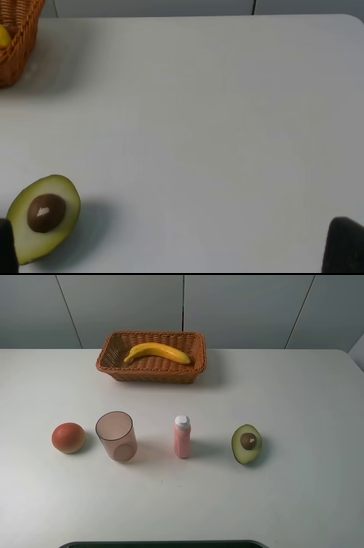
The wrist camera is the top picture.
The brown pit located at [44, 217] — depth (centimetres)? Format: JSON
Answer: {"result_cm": 37.7}
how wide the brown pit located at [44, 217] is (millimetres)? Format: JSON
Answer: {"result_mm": 35}
